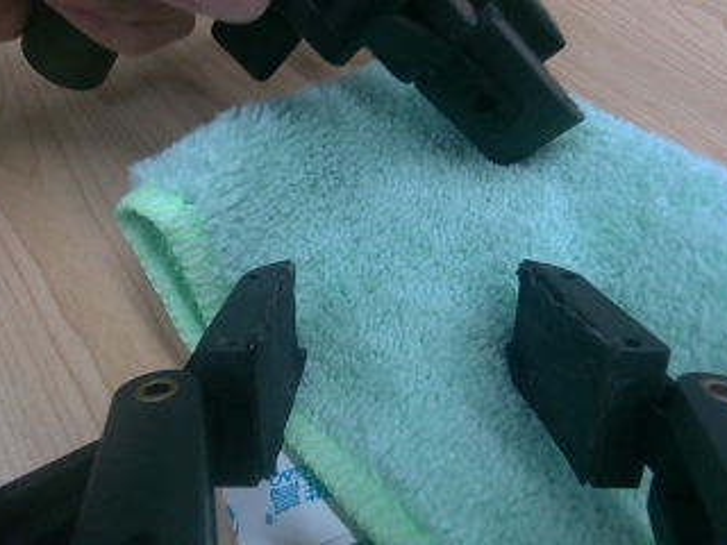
Pick the farther one: pixel <489, 464> or pixel <296, 241>.
(A) pixel <489, 464> (B) pixel <296, 241>

B

Pick the farther one: pixel <244, 448> or pixel <69, 128>.
(A) pixel <244, 448> (B) pixel <69, 128>

B

Pick the farther one: pixel <569, 468> or pixel <519, 194>.
(A) pixel <569, 468> (B) pixel <519, 194>

B

